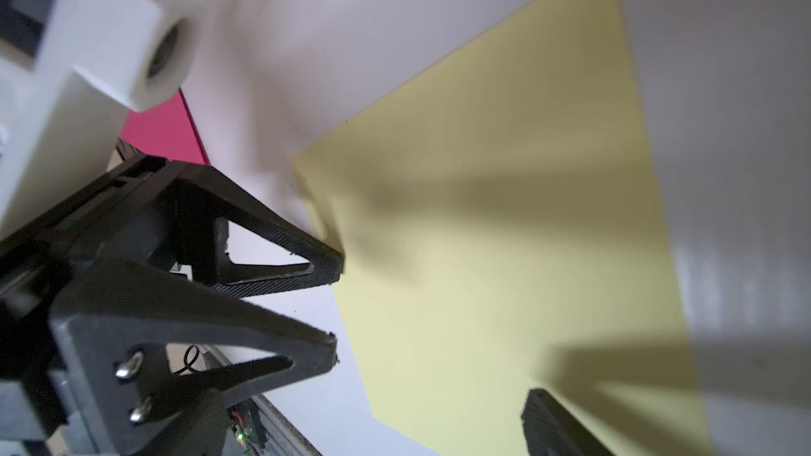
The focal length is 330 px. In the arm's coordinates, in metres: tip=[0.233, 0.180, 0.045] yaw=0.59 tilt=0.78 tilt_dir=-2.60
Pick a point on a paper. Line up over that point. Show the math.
Paper: pixel (482, 195)
Going straight down, the gripper lands at: (452, 334)
Error right in the picture ≈ 0.005 m
Error up in the picture ≈ 0.053 m
Picture right, in the arm's axes = (cos(yaw), sin(yaw)) = (cos(0.59), sin(0.59)) = (0.831, 0.556)
Picture up, in the arm's axes = (-sin(yaw), cos(yaw)) = (-0.556, 0.831)
Move = error right * picture right + error up * picture up = 0.005 * (0.831, 0.556) + 0.053 * (-0.556, 0.831) = (-0.025, 0.047) m
Target = tip + move = (0.233, 0.180) + (-0.025, 0.047) = (0.208, 0.227) m
Distance to move = sqrt((-0.025)^2 + 0.047^2) = 0.053 m
Lined up before moving (within 0.02 m)? 0.053 >= 0.02, so no
